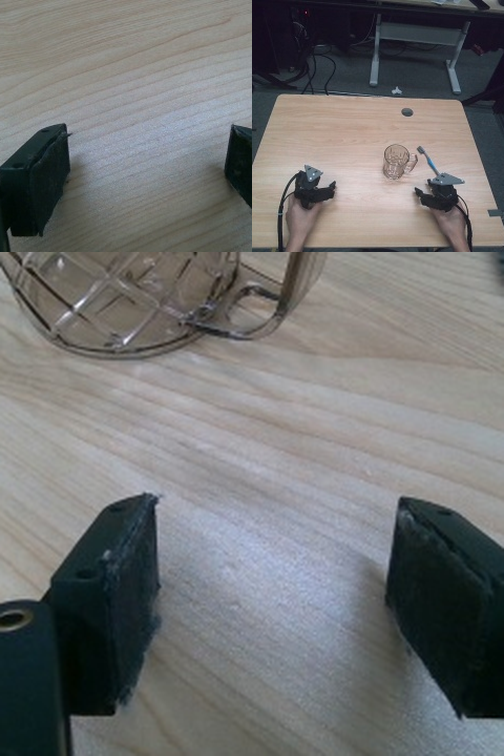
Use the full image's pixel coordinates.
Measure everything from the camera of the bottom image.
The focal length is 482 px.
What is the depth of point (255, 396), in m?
0.136
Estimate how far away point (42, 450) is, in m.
0.127
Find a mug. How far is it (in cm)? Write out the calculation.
Location: (153, 304)
Endpoints: (23, 305), (294, 305)
Apparent size = 294 - 23 = 271 px
Real size: about 7.5 cm
Depth = focal length * real size / apparent size = 482 * 7.5 / 271 = 13.3 cm
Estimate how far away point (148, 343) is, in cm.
14.0
